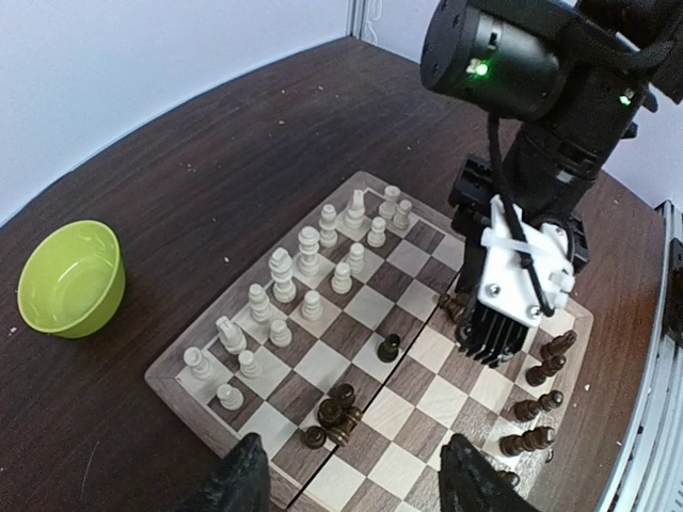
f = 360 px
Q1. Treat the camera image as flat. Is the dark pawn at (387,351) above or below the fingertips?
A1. above

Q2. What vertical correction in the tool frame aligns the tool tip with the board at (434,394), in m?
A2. down 0.101 metres

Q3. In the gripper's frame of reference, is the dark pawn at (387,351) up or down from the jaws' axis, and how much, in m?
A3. down 0.072 metres

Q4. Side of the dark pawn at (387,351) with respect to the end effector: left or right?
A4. right

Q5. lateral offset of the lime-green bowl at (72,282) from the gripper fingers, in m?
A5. left 0.275 metres

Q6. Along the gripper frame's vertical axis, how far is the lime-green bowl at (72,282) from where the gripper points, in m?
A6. down 0.042 metres

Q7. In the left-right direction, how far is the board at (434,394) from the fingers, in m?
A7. right 0.059 metres

